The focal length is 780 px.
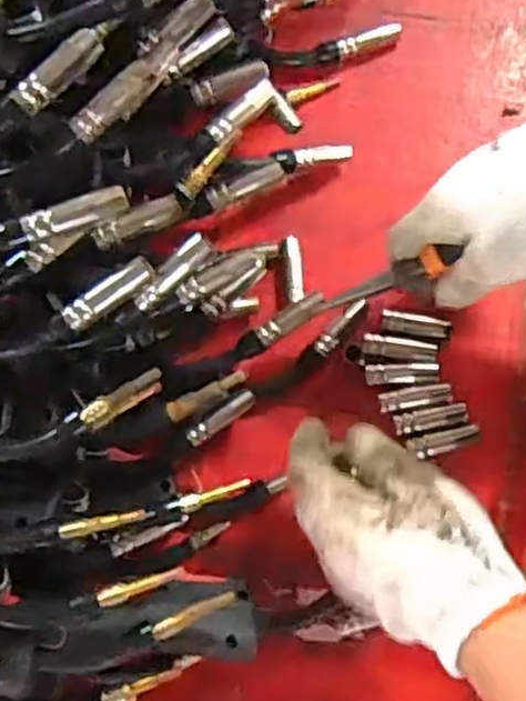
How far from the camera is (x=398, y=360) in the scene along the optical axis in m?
0.564

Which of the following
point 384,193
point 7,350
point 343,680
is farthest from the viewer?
point 384,193

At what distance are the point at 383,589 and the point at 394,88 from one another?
15.75 inches

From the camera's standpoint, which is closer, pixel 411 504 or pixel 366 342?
pixel 411 504

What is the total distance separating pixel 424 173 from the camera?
1.992ft

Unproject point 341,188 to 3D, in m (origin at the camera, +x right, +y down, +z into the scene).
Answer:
(0.060, -0.125, 0.598)

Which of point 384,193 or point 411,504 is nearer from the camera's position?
point 411,504

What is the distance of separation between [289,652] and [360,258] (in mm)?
293

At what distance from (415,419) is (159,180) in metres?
0.244

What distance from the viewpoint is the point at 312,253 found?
60.2 cm

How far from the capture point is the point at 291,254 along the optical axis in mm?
583

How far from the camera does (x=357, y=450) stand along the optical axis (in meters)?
0.457

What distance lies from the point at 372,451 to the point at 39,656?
22.3cm

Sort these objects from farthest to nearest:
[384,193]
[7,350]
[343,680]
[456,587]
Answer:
1. [384,193]
2. [343,680]
3. [7,350]
4. [456,587]

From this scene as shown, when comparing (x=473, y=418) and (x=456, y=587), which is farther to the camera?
(x=473, y=418)

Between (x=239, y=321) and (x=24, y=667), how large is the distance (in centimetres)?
26.8

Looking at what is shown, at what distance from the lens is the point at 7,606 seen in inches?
17.77

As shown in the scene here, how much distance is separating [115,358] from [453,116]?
33.1cm

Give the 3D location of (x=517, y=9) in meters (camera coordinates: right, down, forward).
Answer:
(0.205, -0.274, 0.624)

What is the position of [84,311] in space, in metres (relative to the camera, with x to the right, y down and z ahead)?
(-0.096, -0.021, 0.417)

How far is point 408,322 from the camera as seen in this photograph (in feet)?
1.865

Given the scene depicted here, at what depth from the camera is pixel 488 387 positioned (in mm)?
572

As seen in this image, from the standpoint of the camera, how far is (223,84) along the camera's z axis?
525 mm
